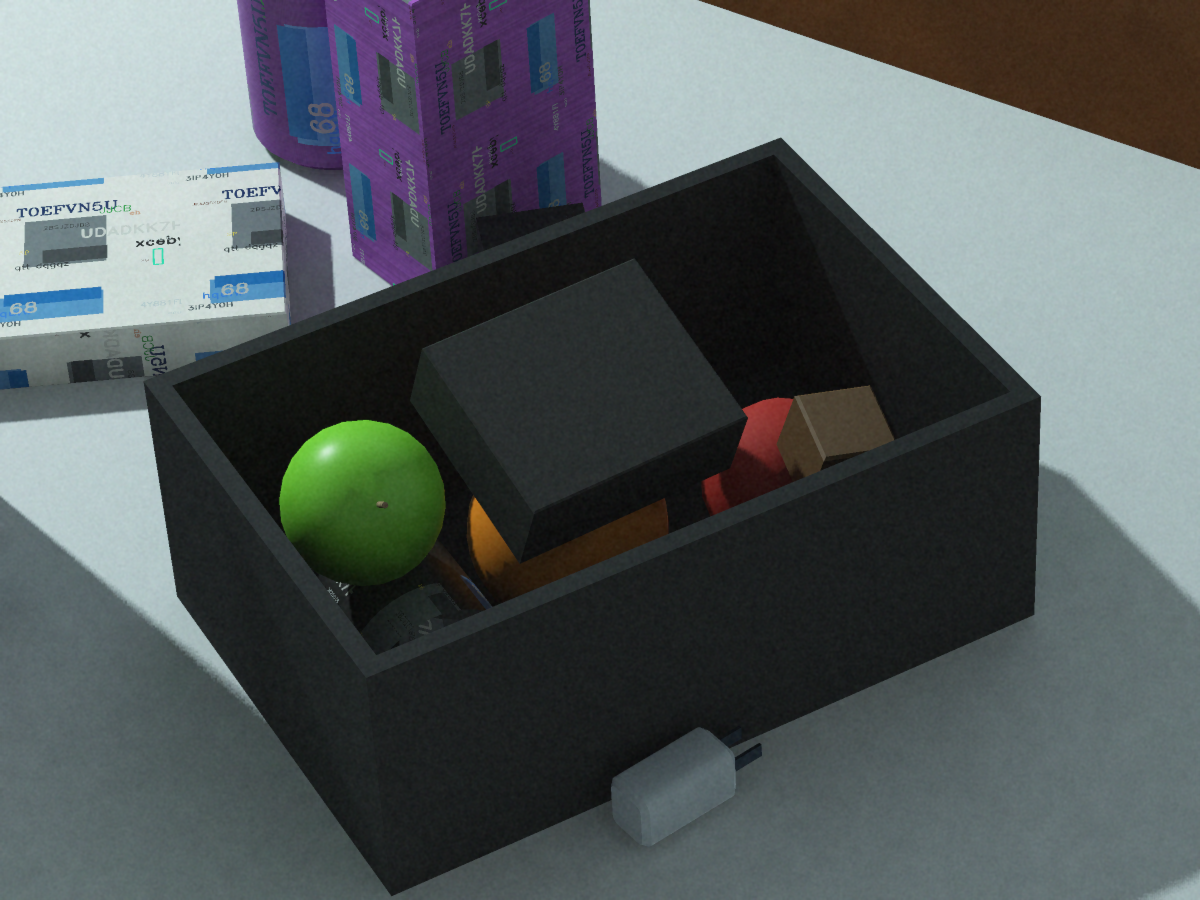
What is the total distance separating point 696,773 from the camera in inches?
64.69

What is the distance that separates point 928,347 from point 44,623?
0.39 meters

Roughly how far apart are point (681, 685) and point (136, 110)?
52.4 centimetres

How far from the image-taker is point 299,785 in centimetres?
168.4

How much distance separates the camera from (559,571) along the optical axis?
1.69 m

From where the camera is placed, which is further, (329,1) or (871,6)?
(871,6)

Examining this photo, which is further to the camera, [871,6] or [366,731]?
[871,6]

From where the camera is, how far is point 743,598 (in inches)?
64.51

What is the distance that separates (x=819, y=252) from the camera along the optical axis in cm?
177.7

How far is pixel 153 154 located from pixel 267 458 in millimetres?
310

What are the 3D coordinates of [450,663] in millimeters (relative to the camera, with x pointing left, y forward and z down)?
(56, 1575, 80)

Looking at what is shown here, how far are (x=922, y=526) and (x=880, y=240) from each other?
0.447 feet

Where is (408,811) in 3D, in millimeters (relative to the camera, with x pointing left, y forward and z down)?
(74, 1612, 139)

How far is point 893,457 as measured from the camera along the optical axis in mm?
1635

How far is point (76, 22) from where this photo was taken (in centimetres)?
208.5

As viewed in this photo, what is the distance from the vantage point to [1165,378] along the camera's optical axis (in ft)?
6.05

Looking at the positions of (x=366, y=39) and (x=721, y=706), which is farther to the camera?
(x=366, y=39)

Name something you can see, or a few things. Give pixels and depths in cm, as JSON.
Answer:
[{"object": "box", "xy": [577, 409], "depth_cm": 165.8}]
